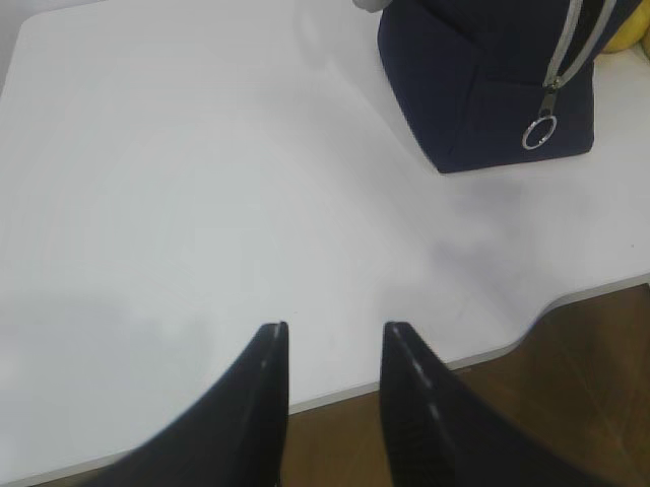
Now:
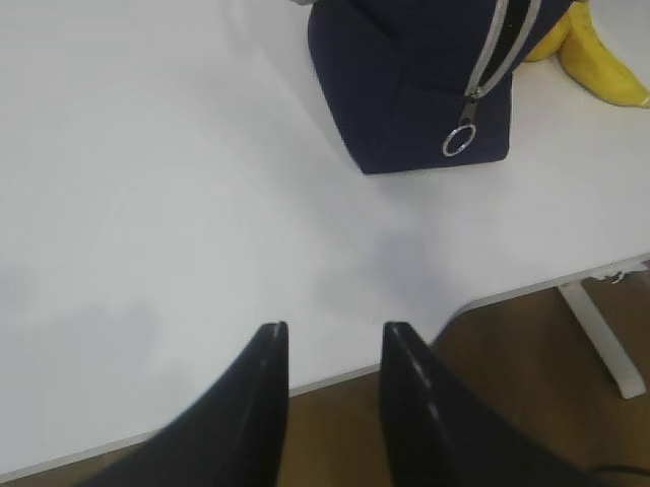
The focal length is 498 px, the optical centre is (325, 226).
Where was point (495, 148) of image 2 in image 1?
[578, 140]
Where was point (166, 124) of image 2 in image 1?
[248, 136]
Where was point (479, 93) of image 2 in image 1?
[559, 83]
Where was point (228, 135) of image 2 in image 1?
[305, 143]
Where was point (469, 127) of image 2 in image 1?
[550, 118]
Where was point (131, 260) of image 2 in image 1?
[222, 261]
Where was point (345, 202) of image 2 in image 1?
[422, 201]
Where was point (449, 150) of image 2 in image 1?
[529, 143]
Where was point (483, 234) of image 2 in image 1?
[570, 229]
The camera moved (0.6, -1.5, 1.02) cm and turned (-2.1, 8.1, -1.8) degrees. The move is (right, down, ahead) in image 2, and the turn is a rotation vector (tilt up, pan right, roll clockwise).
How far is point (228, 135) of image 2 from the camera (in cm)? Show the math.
Match in image 1: (305, 143)
Lens distortion: small
Corrected for the turn = (305, 143) rotated by (2.1, -8.1, 1.8) degrees = (236, 121)
Parallax in y = 121 - 135 = -14 px
Pixels from centre = 121 - 226 = -105 px
Depth = (focal length * move down - pixels from centre * move ahead) / parallax = (498 * (-1.5) - (-105) * 1.02) / (-14) = (-747 - (-107.1)) / (-14) = -639.9 / (-14) = 45.7 cm
